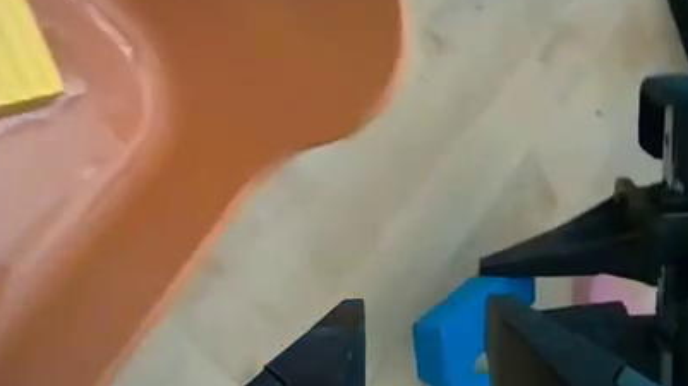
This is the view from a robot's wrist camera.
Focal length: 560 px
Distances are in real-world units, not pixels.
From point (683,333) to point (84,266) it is 24.1cm.
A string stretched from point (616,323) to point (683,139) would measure 10.0cm.
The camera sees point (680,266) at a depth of 22.2cm.
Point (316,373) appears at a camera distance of 7.2cm.
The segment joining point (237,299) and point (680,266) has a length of 18.8cm.
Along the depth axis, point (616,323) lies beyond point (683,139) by 5.7cm.
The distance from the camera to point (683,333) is 22.7cm.
